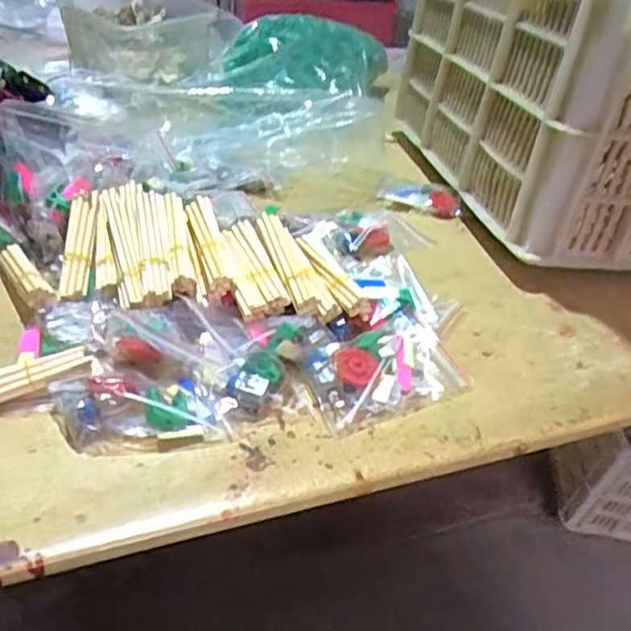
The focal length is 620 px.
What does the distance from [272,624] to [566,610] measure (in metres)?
0.551

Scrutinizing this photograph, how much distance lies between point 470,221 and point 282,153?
21.8cm

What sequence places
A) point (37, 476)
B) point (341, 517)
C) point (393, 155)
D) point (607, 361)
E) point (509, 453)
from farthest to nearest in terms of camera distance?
point (341, 517)
point (393, 155)
point (607, 361)
point (509, 453)
point (37, 476)

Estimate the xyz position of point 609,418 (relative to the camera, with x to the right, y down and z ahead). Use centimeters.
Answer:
(20.5, 7.2, 43.3)

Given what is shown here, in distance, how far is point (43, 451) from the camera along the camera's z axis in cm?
36.9

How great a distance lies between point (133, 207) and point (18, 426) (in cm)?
19.8

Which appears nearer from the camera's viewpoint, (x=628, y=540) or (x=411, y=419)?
(x=411, y=419)

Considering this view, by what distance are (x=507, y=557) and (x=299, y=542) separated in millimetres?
409

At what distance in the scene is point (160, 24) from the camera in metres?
0.887

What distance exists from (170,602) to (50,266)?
0.736 metres

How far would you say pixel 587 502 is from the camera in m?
1.144

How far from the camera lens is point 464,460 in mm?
395

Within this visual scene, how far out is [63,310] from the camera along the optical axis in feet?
1.470

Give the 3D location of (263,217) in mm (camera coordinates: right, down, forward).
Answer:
(-43, -81, 512)

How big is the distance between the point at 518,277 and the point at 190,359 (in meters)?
0.329

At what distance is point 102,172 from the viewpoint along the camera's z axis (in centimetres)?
56.8

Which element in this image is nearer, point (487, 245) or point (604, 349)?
point (604, 349)

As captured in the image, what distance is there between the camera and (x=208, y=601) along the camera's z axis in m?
1.055

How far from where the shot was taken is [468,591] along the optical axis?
1.145m

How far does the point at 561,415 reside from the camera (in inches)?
17.01

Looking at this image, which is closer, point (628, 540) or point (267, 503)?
point (267, 503)

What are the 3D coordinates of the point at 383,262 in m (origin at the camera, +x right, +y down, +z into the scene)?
(0.058, -0.045, 0.534)

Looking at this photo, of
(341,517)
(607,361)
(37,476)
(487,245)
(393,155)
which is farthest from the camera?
(341,517)
